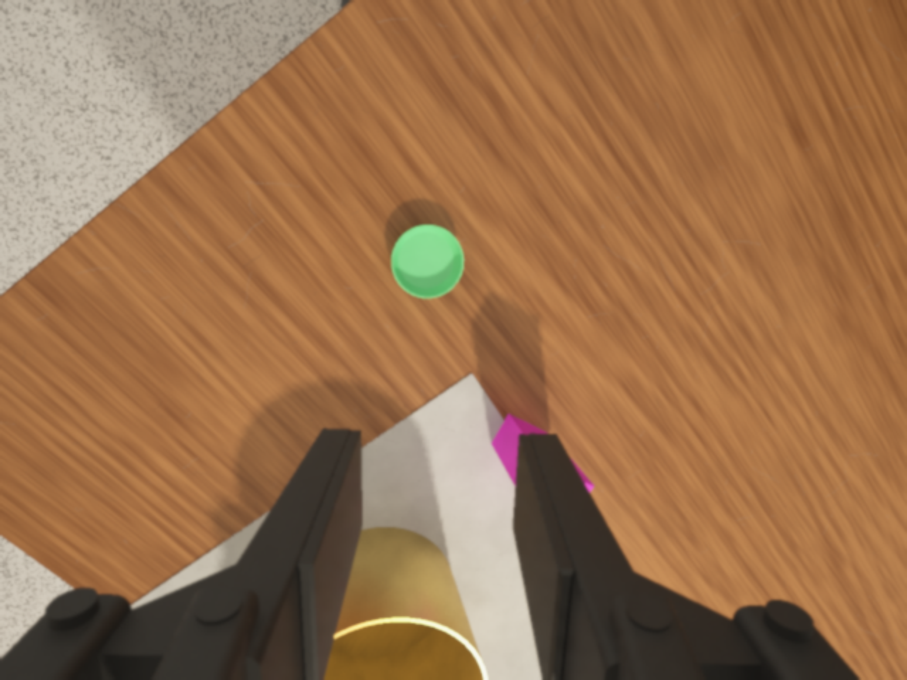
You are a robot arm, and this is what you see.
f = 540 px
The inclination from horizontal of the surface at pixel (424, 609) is 88°.
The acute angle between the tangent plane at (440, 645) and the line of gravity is 3°.
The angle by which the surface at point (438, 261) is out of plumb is 90°.
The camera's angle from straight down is 18°.
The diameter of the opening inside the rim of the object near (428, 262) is 0.053 m.
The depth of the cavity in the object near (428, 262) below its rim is 0.012 m.
